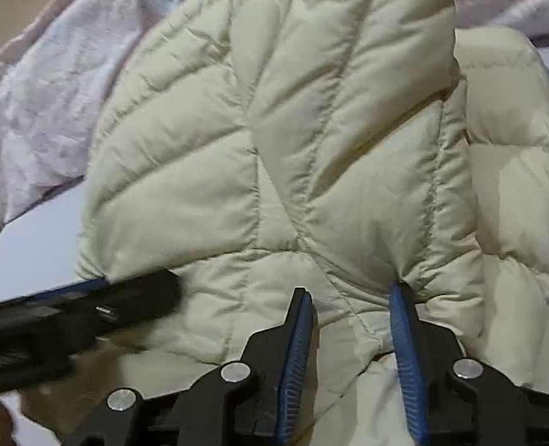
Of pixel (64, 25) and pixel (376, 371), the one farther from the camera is pixel (64, 25).
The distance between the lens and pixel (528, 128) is 5 in.
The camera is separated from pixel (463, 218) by 4 in.
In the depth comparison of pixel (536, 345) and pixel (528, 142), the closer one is pixel (536, 345).
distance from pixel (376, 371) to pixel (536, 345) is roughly 2 in
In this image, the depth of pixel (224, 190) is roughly 6 in.
